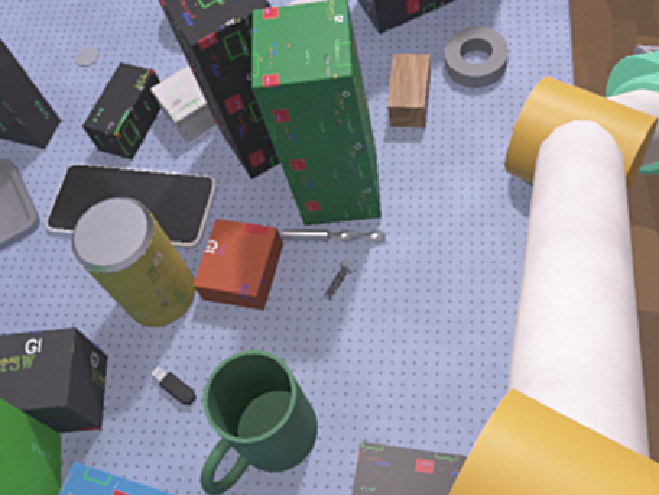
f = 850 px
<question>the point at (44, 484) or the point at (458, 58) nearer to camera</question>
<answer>The point at (44, 484)</answer>
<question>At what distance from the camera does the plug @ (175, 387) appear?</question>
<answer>0.717 metres</answer>
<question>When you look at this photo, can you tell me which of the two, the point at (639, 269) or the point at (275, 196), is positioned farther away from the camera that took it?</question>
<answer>The point at (639, 269)</answer>
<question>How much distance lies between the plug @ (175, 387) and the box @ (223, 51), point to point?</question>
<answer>0.279 metres</answer>
